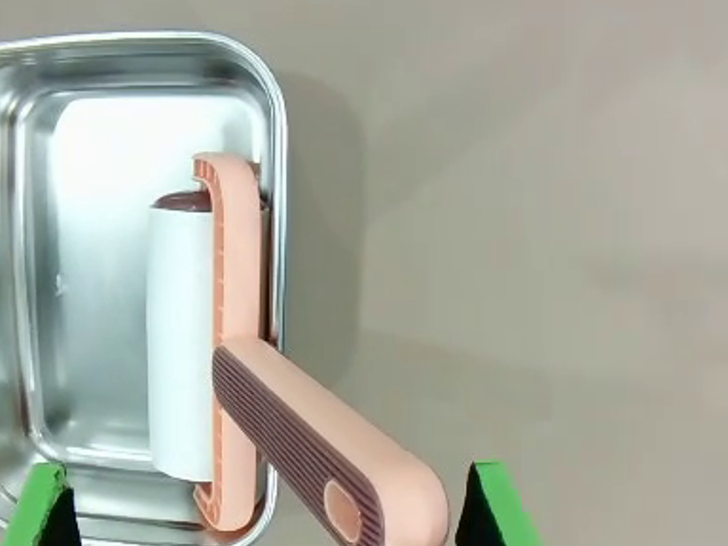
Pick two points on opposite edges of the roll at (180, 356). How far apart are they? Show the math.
Actual span: about 10.4 cm
Edges: (180, 194), (180, 478)
Apparent span = 478 - 194 = 284 px
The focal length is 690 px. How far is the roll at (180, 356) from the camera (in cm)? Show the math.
Depth = focal length * actual span / apparent span = 690 * 10.4 / 284 = 25.3 cm
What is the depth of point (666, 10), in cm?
23.7
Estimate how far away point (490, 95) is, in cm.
25.3
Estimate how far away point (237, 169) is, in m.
0.215
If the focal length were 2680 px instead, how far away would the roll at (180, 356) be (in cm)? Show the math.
Depth = focal length * actual span / apparent span = 2680 * 10.4 / 284 = 98.1 cm
